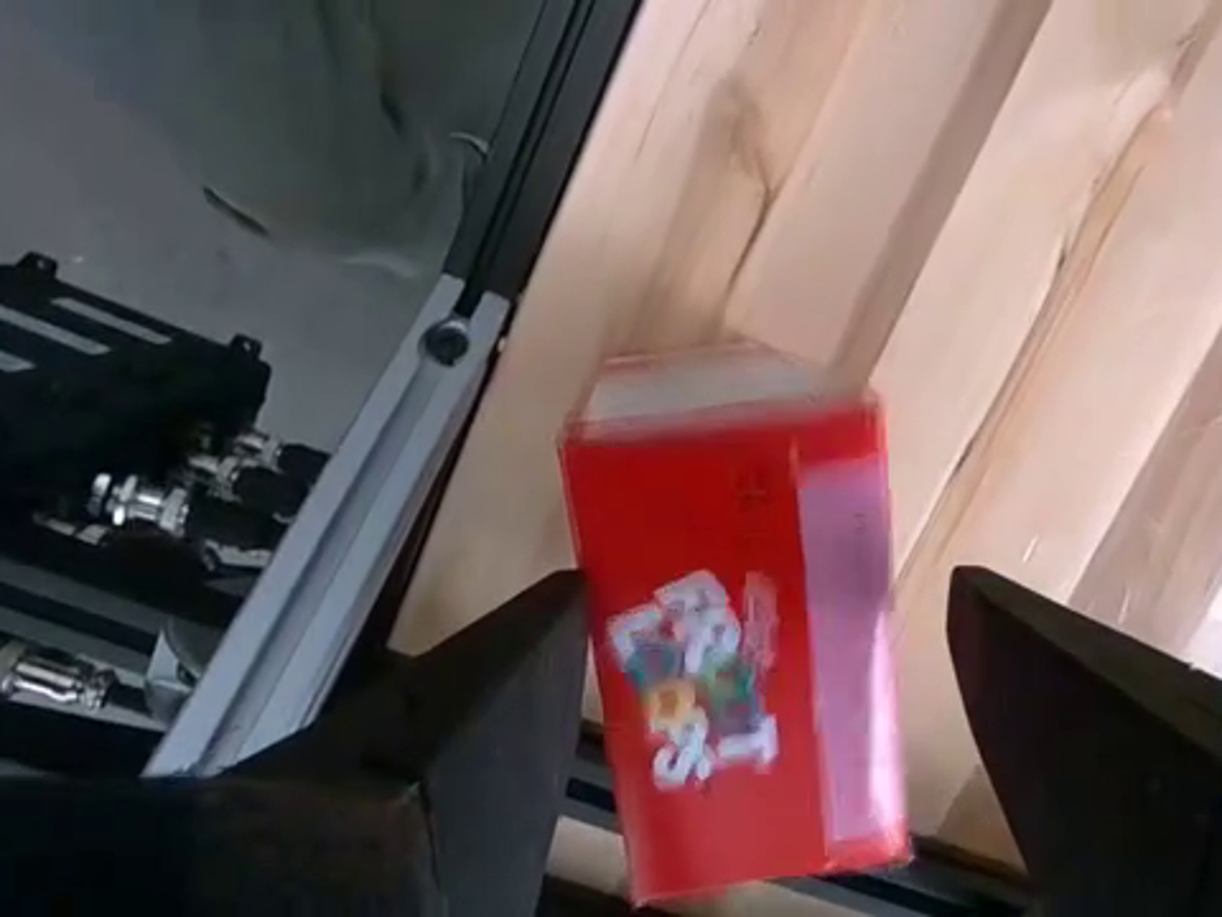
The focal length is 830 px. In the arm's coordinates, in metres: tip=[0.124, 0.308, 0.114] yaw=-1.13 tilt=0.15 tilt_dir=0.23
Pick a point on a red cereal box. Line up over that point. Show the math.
Red cereal box: pixel (742, 625)
Going straight down, the gripper lands at: (777, 598)
Offset right in the image ≈ -0.004 m
Offset up in the image ≈ -0.004 m
Image right, in the arm's axes = (cos(yaw), sin(yaw)) = (cos(-1.13), sin(-1.13)) = (0.427, -0.904)
Image up, in the arm's axes = (-sin(yaw), cos(yaw)) = (0.904, 0.427)
Move = offset right × image right + offset up × image up = -0.004 × (0.427, -0.904) + (-0.004) × (0.904, 0.427) = (-0.005, 0.002) m
New position = tip + move = (0.124, 0.308) + (-0.005, 0.002) = (0.119, 0.310) m
Length of the move = √((-0.005)² + 0.002²) = 0.005 m
Already lined up (within 0.02 m)? 0.005 < 0.02, so yes
